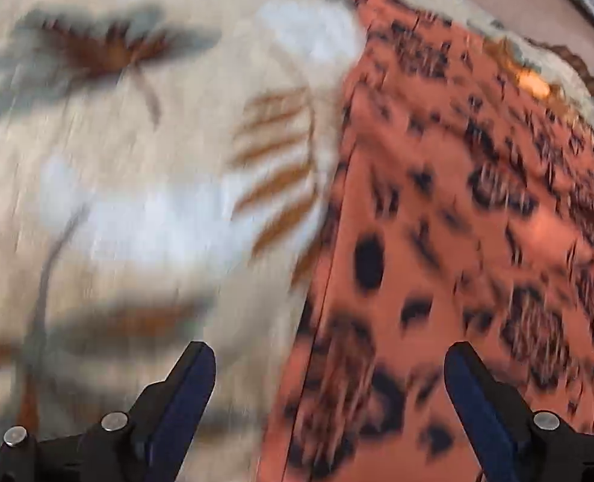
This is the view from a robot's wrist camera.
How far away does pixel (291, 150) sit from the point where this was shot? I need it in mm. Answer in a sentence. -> In camera coordinates, pixel (291, 150) has a depth of 188 millimetres.
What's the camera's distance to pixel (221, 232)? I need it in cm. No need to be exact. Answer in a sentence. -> The estimated depth of pixel (221, 232) from the camera is 15 centimetres.
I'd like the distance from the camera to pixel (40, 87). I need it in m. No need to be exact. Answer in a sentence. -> The depth of pixel (40, 87) is 0.15 metres.
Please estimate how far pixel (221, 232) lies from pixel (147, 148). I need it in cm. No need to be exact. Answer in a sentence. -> The Euclidean distance from pixel (221, 232) to pixel (147, 148) measures 6 centimetres.
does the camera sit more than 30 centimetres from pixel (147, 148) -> No.
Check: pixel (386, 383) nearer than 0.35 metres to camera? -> Yes.
